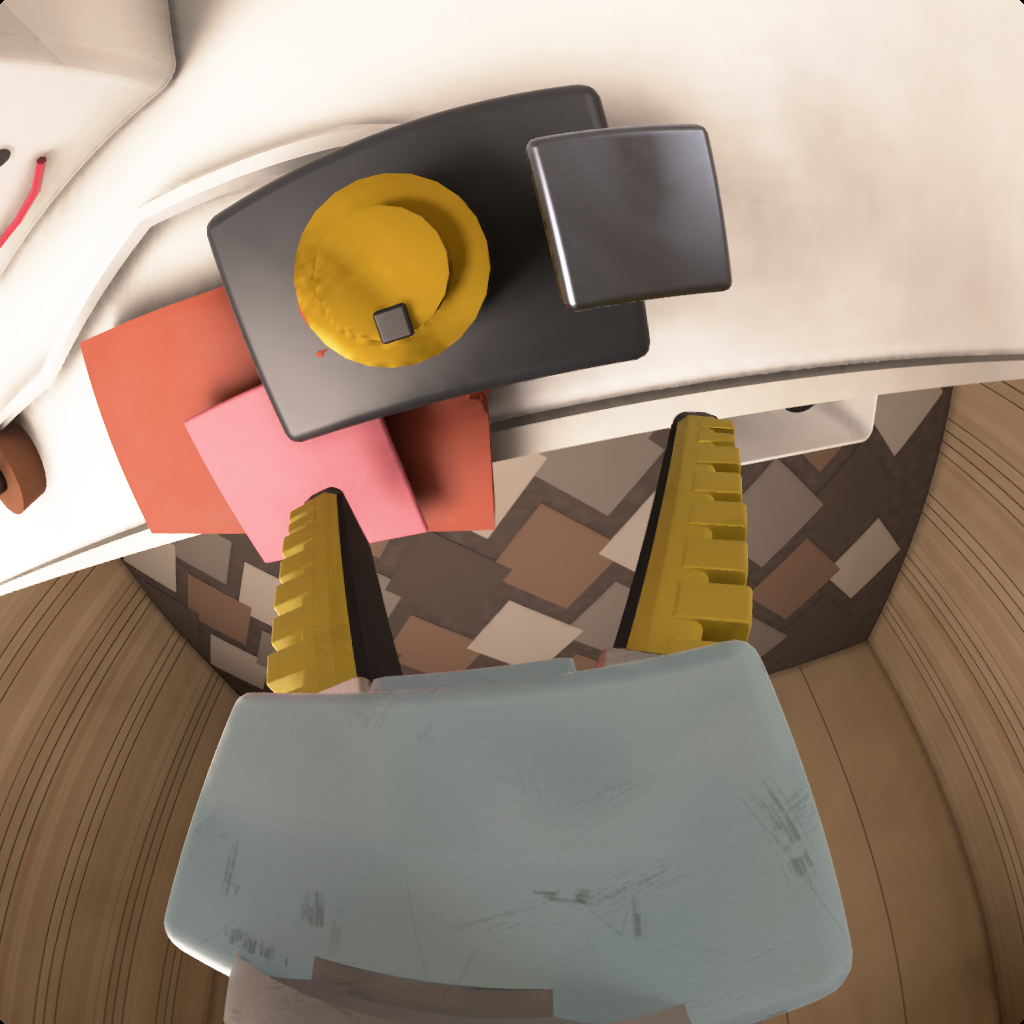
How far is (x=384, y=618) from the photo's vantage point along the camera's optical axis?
11.5 centimetres

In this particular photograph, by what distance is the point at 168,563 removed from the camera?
1.31m

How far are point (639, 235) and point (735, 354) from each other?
130 mm

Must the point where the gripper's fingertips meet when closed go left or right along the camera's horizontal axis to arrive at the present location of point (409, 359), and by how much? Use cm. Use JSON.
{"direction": "left", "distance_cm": 2.3}

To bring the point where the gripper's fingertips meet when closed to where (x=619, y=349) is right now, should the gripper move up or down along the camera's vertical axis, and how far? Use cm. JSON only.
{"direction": "up", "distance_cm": 4.1}

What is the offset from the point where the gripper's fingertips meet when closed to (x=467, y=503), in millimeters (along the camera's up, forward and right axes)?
(-5, 46, -18)

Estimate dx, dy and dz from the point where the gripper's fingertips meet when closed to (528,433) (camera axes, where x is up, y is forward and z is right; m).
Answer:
(0.027, 0.055, 0.009)

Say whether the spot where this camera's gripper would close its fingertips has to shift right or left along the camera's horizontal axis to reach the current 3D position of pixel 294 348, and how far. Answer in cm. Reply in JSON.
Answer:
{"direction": "left", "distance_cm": 6.8}

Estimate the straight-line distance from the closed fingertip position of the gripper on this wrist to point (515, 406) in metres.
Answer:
0.06

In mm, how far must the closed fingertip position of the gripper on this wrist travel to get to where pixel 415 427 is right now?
52

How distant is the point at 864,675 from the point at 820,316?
7.193 feet

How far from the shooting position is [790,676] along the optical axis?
1640 mm

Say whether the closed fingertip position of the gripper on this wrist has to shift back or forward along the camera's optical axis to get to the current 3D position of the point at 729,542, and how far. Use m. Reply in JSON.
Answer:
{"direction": "back", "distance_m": 0.066}

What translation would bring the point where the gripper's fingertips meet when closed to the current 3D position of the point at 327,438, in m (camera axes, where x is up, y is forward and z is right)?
(0.019, 0.012, -0.068)

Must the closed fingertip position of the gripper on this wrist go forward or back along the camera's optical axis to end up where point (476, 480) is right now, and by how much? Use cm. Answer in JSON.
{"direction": "forward", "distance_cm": 4.0}

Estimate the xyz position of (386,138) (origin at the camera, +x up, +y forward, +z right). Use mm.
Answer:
(103, 85, -35)

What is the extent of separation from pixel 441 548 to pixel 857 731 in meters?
1.90

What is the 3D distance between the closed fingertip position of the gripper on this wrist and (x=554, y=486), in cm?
99.1

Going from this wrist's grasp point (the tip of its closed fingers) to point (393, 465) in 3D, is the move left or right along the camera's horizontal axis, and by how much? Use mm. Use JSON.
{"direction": "left", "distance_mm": 43}

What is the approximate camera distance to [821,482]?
110.1 cm
